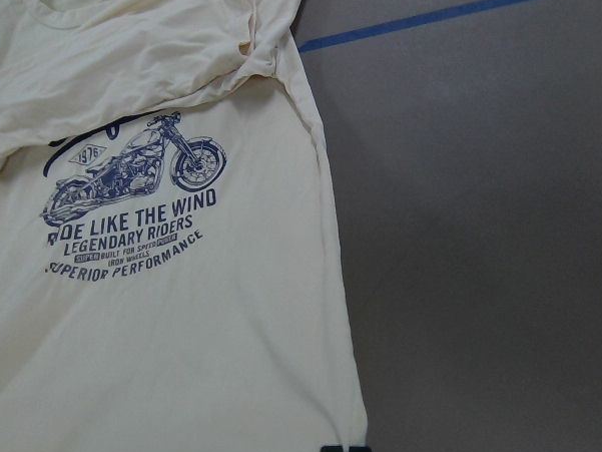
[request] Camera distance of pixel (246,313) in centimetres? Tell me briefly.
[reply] About 36.2 centimetres.
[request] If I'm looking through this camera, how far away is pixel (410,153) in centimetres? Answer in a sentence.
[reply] It's 38.0 centimetres away.
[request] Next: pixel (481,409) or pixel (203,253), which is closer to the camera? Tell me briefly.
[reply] Pixel (481,409), I think.
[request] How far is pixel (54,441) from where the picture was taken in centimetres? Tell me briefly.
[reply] Looks like 37.0 centimetres.
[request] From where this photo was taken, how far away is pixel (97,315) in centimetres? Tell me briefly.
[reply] Looks like 39.3 centimetres.
